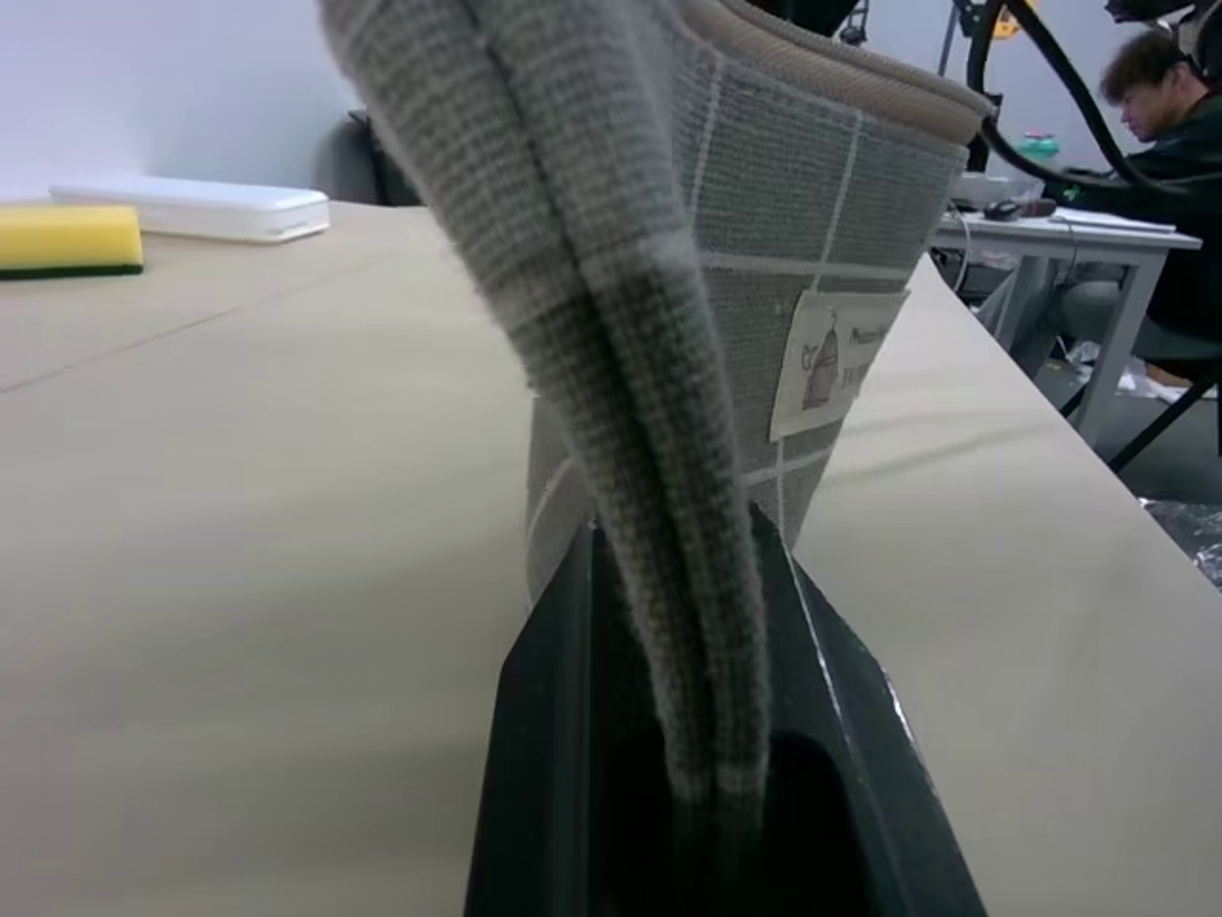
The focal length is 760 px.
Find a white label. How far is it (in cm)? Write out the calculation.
Location: (837, 329)
Edge pixels: (782, 435), (855, 292)
Span in pixels = √((855 - 782)² + (435 - 292)²) = 161 px
True span ≈ 2.9 cm
Distance = focal length × true span / span in pixels = 760 × 2.9 / 161 = 13.7 cm
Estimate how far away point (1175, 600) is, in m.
0.216
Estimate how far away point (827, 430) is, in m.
0.154
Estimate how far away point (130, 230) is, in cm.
46.7
